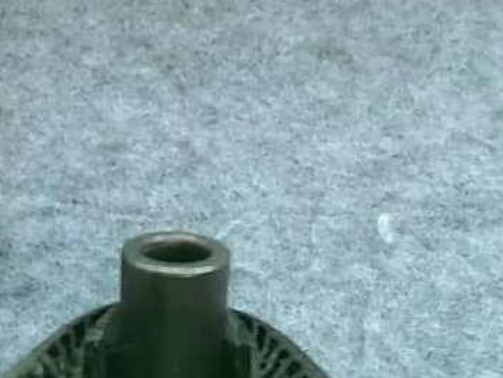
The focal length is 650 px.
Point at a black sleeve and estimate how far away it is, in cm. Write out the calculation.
Position in the image: (172, 336)
Opposite edges: (103, 337), (226, 349)
Apparent size = √((226 − 103)² + (349 − 337)²) = 124 px
True size ≈ 2.1 cm
Depth = focal length × true size ÷ apparent size = 650 × 2.1 ÷ 124 = 11.0 cm
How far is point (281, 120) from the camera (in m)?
0.215
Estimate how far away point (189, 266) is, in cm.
10.5
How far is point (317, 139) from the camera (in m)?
0.213
